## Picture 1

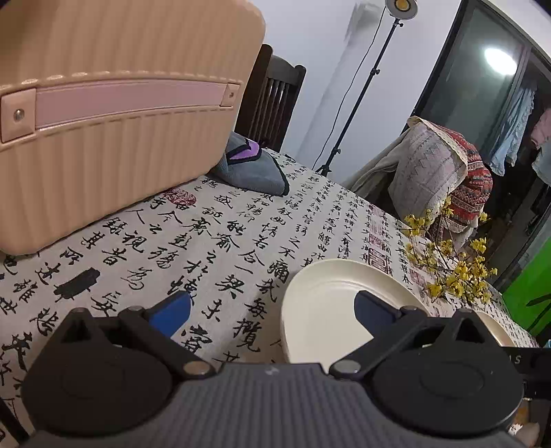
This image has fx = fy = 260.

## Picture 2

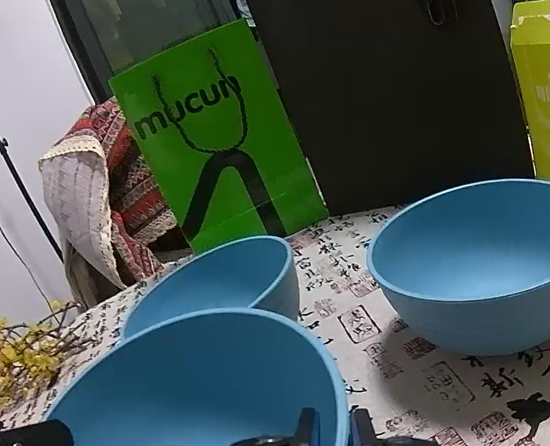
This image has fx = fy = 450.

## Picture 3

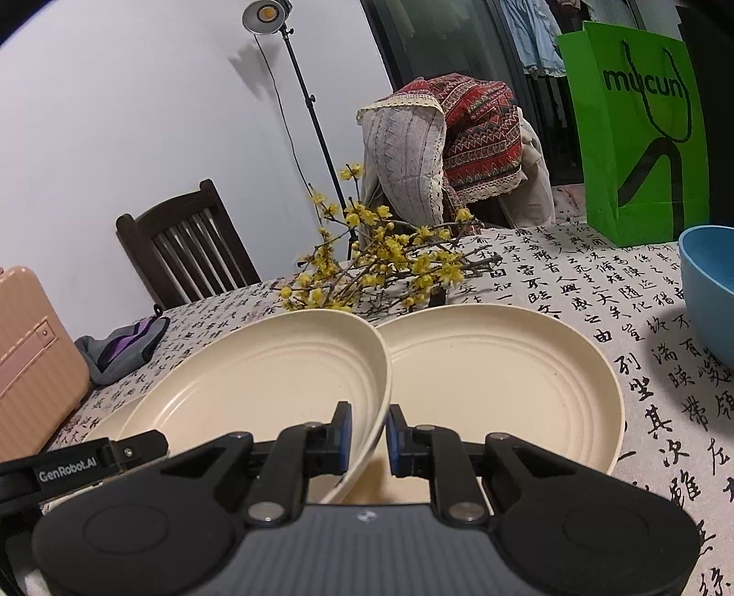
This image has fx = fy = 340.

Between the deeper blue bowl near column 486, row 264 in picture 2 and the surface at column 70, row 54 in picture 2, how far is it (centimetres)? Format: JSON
{"answer_cm": 197.6}
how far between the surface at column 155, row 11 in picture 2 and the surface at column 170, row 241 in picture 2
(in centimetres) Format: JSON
{"answer_cm": 128.2}
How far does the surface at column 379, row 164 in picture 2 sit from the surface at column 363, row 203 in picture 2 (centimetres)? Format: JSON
{"answer_cm": 5.8}
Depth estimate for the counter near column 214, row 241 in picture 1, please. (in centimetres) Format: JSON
{"answer_cm": 26.6}
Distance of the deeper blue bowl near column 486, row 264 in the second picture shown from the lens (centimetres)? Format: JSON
{"answer_cm": 31.9}
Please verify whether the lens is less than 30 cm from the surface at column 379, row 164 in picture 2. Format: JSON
{"answer": false}
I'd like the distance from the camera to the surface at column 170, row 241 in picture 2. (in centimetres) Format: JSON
{"answer_cm": 119.2}
